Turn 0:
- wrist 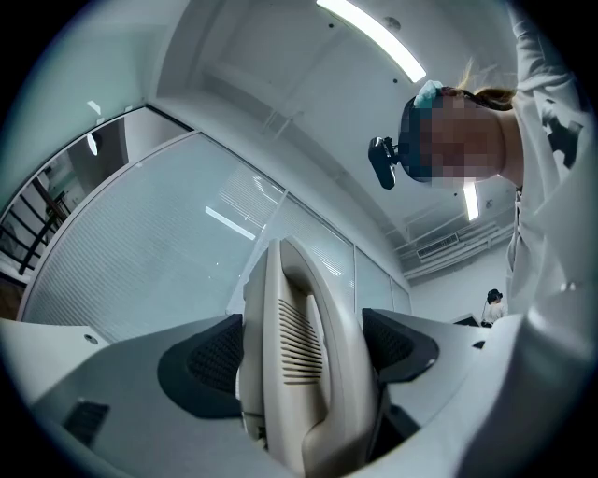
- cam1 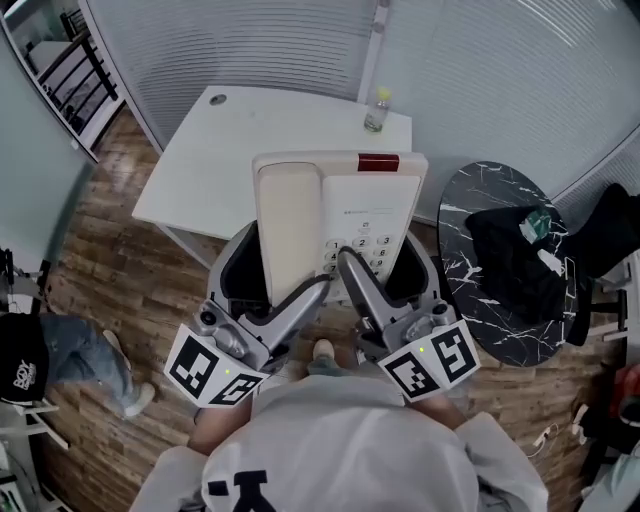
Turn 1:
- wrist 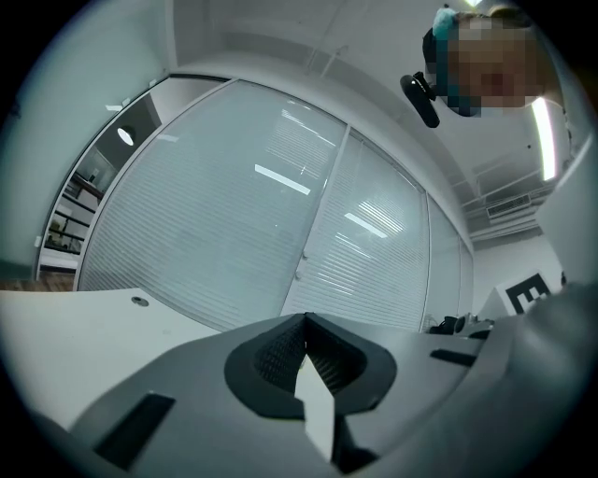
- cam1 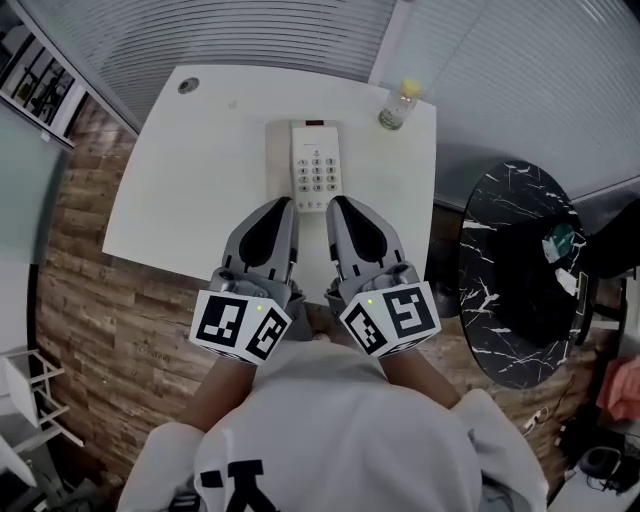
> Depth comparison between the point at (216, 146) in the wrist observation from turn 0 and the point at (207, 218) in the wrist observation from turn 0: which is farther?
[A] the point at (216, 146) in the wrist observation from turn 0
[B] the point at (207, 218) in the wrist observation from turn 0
A
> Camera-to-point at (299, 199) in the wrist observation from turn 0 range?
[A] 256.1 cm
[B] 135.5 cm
B
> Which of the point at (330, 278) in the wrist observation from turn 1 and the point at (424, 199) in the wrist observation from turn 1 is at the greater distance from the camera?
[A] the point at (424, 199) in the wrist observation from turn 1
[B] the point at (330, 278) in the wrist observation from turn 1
A
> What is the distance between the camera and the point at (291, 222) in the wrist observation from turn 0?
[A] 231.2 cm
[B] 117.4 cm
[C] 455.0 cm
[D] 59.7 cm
B
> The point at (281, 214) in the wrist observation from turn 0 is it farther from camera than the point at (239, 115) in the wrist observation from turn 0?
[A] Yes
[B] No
B
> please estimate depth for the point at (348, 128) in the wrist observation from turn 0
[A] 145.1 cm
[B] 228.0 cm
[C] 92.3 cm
A
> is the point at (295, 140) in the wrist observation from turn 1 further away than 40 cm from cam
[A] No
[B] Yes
B
